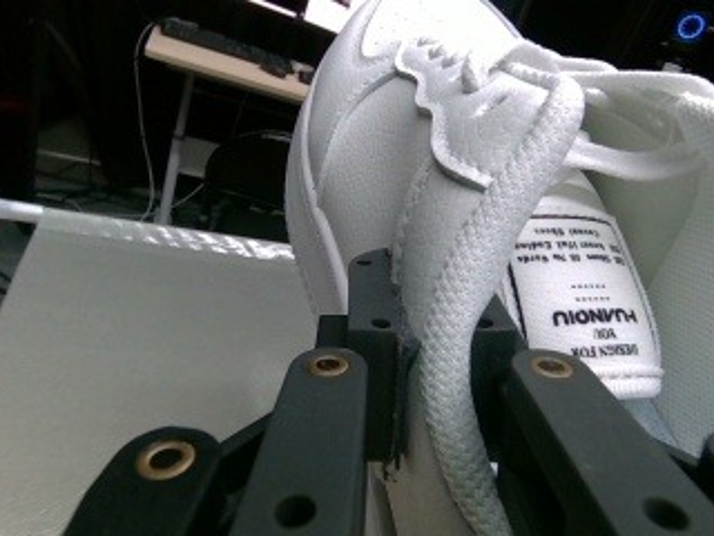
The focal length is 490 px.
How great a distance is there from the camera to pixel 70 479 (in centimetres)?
16.7

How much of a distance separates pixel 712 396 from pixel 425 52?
0.096m

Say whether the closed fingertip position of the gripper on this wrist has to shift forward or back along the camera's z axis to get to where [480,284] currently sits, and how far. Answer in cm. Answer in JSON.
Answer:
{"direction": "back", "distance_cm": 3.6}

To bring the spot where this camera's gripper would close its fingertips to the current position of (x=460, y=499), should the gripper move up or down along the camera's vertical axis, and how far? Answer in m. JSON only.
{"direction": "down", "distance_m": 0.027}

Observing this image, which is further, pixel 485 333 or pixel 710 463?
pixel 485 333

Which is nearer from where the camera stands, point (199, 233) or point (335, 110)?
point (335, 110)

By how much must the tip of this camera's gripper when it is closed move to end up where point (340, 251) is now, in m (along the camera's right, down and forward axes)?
(-0.016, -0.012, 0.007)

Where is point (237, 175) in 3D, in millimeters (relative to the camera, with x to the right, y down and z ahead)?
(-233, -182, 956)

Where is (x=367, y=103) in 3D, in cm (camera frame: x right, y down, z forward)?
(0.3, -4.1, 12.2)

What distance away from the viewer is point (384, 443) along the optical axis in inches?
3.16

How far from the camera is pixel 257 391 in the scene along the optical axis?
23.3cm

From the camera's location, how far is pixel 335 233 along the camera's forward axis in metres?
0.123

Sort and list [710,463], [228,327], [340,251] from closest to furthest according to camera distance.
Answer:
[710,463]
[340,251]
[228,327]

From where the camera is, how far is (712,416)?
0.304 ft

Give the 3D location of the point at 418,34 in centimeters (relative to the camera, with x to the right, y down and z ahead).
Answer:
(1.7, -6.4, 13.2)

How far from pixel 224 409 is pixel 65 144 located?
2159 millimetres

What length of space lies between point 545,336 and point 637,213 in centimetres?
3.7

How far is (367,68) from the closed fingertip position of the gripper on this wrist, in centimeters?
6.7

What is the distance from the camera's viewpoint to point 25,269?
0.832 feet

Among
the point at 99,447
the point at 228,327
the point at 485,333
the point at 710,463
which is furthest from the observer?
the point at 228,327

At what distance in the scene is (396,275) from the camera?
0.090 m

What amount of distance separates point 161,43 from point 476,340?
157.1 cm

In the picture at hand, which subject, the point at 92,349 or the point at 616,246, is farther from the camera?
the point at 92,349

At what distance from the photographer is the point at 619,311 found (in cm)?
9.8

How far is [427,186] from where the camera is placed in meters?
0.086

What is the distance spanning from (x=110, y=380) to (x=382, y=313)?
0.175 m

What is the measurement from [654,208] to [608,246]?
0.012 meters
